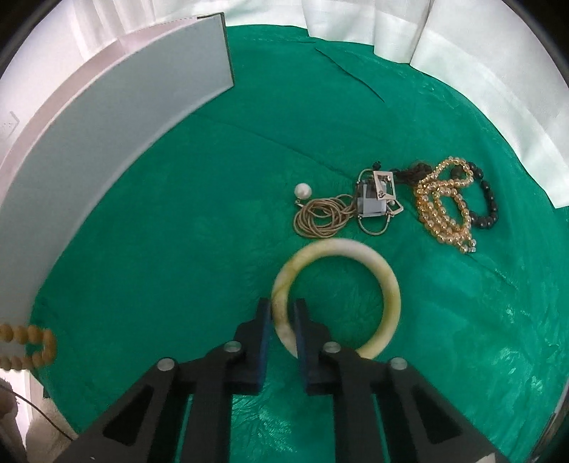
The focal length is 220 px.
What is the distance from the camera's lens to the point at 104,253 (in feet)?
0.445

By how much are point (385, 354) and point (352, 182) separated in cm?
12.0

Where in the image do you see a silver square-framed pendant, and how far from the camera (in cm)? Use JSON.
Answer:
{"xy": [379, 198], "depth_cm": 12.8}

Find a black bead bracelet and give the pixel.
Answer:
(490, 202)

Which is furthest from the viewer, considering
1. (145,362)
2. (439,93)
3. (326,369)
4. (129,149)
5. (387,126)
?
(439,93)

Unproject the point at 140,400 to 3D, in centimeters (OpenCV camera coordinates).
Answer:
(-4.7, 5.1, 4.7)

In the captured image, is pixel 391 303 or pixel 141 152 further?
pixel 141 152

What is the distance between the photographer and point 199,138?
0.559 feet

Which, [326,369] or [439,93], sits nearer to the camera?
[326,369]

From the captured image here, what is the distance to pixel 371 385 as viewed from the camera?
2.48 inches

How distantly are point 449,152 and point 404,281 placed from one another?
0.157 meters

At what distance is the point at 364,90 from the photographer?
19.4cm

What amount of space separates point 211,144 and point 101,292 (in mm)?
153

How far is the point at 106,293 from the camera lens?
0.410ft

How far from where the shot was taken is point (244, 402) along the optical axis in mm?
103

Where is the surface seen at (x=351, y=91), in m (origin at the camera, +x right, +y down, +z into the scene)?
(0.077, -0.171, 0.192)

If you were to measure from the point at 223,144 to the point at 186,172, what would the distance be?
38mm

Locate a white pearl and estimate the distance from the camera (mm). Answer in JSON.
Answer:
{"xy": [303, 190], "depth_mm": 140}

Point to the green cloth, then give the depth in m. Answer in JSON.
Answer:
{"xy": [177, 231], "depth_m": 0.140}

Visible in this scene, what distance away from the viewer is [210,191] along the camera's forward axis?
0.151m

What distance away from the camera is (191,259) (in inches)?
5.26

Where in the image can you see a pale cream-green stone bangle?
(385,285)
